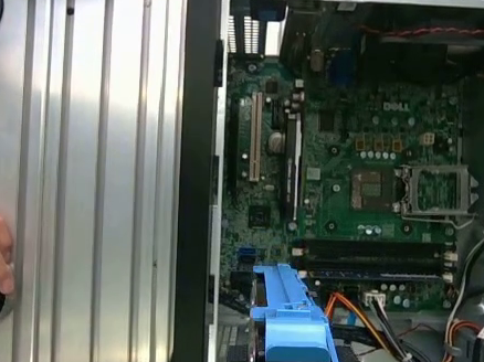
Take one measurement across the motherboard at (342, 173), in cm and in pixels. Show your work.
True size ≈ 20.4 cm
Edge pixels: (338, 289), (346, 82)
Size in the image = √((346 − 338)² + (289 − 82)²) = 207 px
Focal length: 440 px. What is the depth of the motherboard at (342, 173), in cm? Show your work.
Distance from the camera = focal length × true size ÷ size in the image = 440 × 20.4 ÷ 207 = 43.4 cm
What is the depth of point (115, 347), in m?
0.45
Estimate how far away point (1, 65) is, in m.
0.45
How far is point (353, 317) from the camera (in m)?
0.39
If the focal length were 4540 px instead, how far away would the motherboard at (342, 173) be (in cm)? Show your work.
Distance from the camera = focal length × true size ÷ size in the image = 4540 × 20.4 ÷ 207 = 447.4 cm
